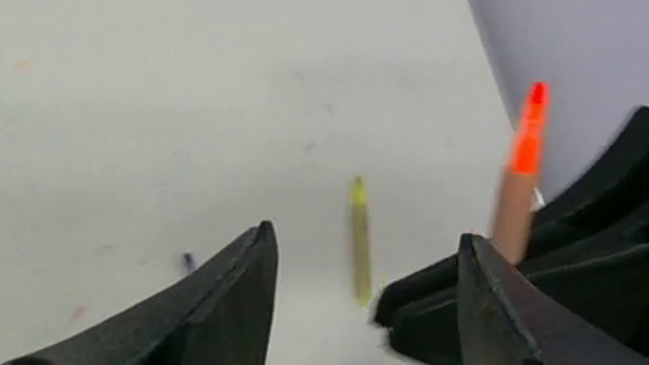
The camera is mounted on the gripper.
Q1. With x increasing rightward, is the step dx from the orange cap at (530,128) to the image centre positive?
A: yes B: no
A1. B

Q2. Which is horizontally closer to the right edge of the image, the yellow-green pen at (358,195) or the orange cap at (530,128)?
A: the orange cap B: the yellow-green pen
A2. A

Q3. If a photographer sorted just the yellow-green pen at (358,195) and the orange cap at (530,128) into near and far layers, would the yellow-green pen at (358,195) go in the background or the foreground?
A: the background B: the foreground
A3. A

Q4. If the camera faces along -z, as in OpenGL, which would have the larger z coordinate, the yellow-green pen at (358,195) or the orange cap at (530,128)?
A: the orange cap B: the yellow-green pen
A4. A

